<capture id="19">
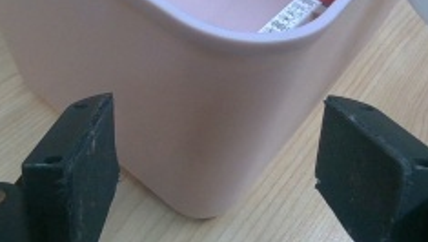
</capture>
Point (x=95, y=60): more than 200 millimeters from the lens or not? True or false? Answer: False
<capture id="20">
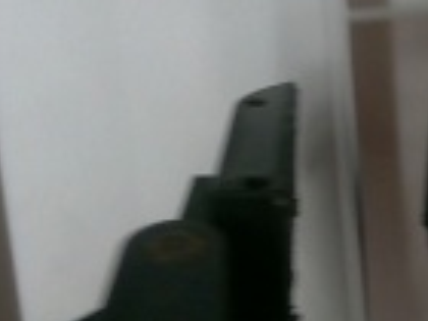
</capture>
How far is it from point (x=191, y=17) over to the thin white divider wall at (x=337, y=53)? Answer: Approx. 42 millimeters
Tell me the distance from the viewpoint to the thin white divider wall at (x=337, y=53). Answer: Approx. 171 millimeters
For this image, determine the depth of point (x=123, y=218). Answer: Approx. 196 millimeters
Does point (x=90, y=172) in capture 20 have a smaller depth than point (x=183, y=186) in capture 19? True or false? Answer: False
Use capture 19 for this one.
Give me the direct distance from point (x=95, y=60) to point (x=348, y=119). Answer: Approx. 81 millimeters
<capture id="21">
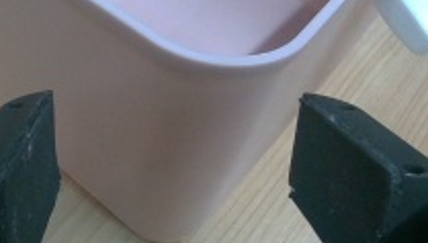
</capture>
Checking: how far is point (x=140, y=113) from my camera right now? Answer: Approx. 128 millimeters
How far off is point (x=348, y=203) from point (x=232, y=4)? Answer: Approx. 243 millimeters
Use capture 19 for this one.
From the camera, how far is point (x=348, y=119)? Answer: Approx. 92 millimeters
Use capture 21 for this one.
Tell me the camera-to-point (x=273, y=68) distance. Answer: Approx. 108 millimeters
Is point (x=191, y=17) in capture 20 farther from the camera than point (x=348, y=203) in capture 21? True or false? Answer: True
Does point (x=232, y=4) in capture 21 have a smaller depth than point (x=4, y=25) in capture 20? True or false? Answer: False
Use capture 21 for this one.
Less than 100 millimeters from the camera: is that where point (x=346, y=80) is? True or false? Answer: False
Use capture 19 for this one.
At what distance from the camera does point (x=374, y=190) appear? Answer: Approx. 83 millimeters
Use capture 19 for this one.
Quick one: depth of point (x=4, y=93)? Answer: Approx. 218 millimeters
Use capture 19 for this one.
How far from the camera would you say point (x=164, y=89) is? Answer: Approx. 121 millimeters
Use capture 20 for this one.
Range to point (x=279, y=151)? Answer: Approx. 92 millimeters
